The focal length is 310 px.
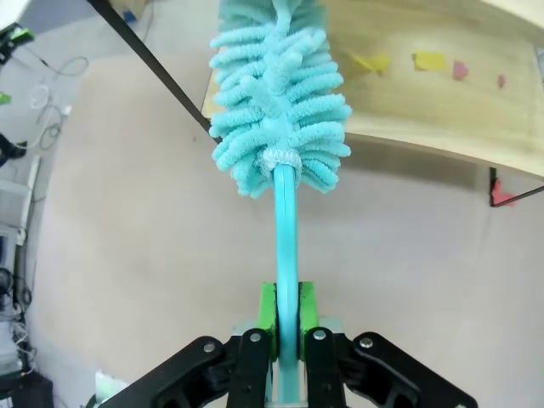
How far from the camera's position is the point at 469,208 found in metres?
0.357

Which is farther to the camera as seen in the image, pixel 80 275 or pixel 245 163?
pixel 80 275

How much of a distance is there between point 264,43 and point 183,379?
5.84 inches

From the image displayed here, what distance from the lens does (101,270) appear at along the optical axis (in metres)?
0.509

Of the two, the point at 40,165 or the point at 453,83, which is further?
the point at 40,165

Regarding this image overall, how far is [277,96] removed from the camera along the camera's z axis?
0.138 metres

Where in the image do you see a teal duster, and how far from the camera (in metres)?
[276, 93], 0.136 metres

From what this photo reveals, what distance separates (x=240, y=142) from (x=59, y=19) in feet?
7.306

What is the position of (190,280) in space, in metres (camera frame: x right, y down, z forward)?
(-0.110, 0.102, 0.455)

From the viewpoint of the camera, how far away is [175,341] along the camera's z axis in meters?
0.451

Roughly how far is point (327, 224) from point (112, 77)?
528 mm

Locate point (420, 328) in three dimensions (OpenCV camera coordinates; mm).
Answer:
(209, 154, 357)

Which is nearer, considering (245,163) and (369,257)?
(245,163)

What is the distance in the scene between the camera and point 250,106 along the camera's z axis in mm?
138

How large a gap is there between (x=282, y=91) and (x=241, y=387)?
0.399 feet

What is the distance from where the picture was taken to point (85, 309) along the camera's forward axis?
513mm

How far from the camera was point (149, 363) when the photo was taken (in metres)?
0.461

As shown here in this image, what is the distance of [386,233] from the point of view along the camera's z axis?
1.270ft
